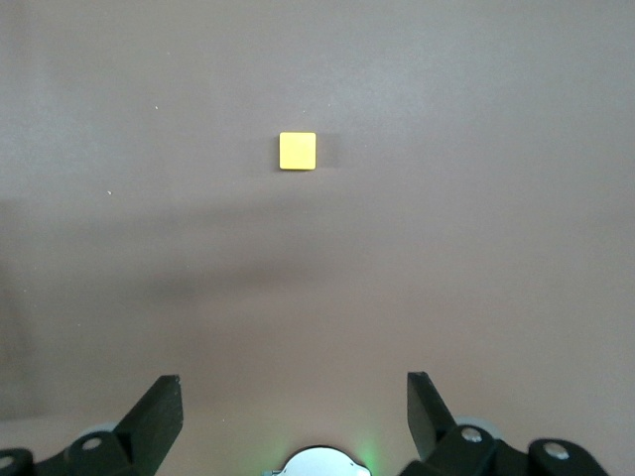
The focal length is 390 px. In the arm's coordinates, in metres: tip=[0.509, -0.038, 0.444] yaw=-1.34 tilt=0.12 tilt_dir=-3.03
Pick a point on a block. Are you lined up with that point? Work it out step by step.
Block: at (298, 151)
Where the gripper would land: (314, 209)
Offset right in the picture ≈ -0.021 m
Offset up in the picture ≈ 0.089 m
Picture right, in the arm's axes = (cos(yaw), sin(yaw)) = (cos(-1.34), sin(-1.34)) = (0.229, -0.973)
Picture up, in the arm's axes = (-sin(yaw), cos(yaw)) = (0.973, 0.229)
Move = offset right · picture right + offset up · picture up = -0.021 · (0.229, -0.973) + 0.089 · (0.973, 0.229) = (0.082, 0.041) m
New position = tip + move = (0.509, -0.038) + (0.082, 0.041) = (0.591, 0.003) m
Distance to move = √(0.082² + 0.041²) = 0.092 m
Lined up (within 0.02 m)? 0.092 ≥ 0.02, so no
